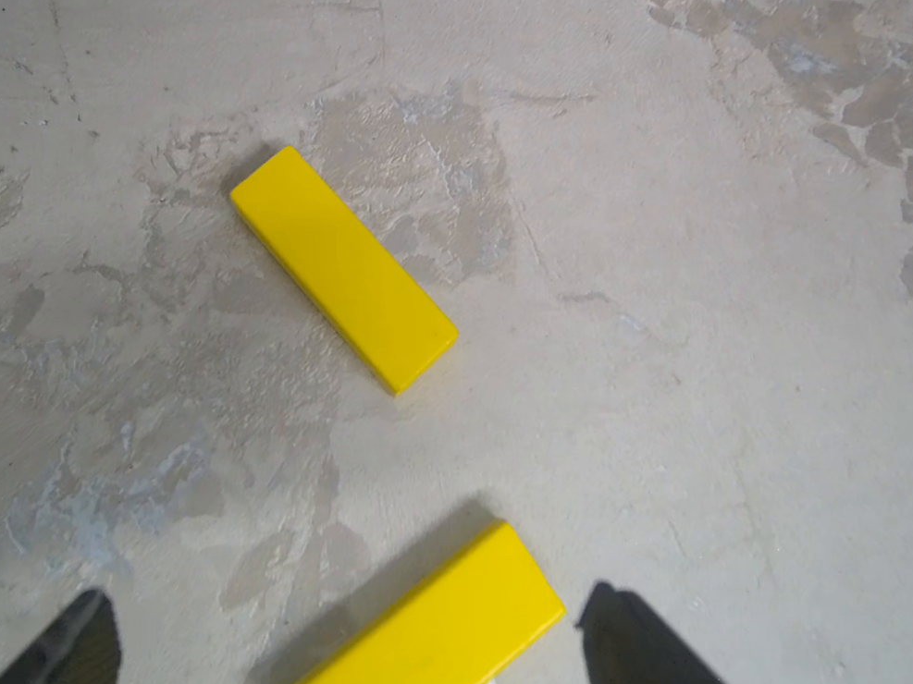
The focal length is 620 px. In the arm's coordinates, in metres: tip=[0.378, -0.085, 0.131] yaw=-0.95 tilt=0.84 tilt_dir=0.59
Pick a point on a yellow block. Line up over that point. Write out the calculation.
Yellow block: pixel (415, 665)
Where the gripper would land: (363, 574)
Gap right in the image ~ 0.015 m
Gap up in the image ~ -0.023 m
Image right, in the arm's axes = (cos(yaw), sin(yaw)) = (cos(-0.95), sin(-0.95)) = (0.582, -0.813)
Image up, in the arm's axes = (-sin(yaw), cos(yaw)) = (0.813, 0.582)
Move = gap right * image right + gap up * image up = 0.015 * (0.582, -0.813) + (-0.023) * (0.813, 0.582) = (-0.010, -0.026) m
Target = tip + move = (0.378, -0.085) + (-0.010, -0.026) = (0.368, -0.111) m
Length of the move = sqrt((-0.010)**2 + (-0.026)**2) = 0.028 m
Already lined up (within 0.02 m)? 0.028 >= 0.02, so no
